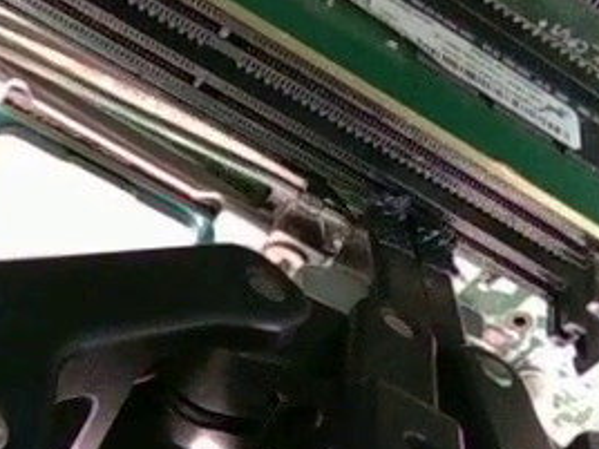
[INFO] sensor-to-cpu at column 54, row 195 distance: 15.7 centimeters
[INFO] closer to viewer the point at column 530, row 231 vs the point at column 419, row 394: the point at column 419, row 394
[INFO] Euclidean the point at column 36, row 148–the cpu at column 54, row 195: 1.0 centimeters
[INFO] d_depth(the point at column 584, row 322, the point at column 3, row 322): 6.0 centimeters
[INFO] z offset the point at column 36, row 148 from the point at column 403, row 338: 3.6 centimeters
[INFO] the point at column 398, row 278 distance to camera: 13.3 centimeters
